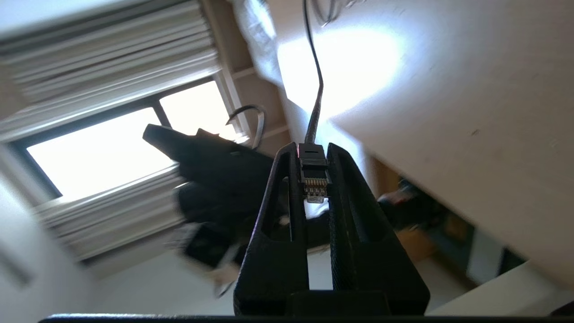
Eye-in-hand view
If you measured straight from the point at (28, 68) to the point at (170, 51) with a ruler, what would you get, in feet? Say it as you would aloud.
three feet
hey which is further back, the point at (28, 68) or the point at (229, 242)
the point at (28, 68)
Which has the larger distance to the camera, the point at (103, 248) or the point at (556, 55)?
the point at (103, 248)
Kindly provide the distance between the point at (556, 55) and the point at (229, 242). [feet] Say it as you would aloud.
one foot
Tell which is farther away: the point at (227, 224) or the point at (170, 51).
the point at (170, 51)
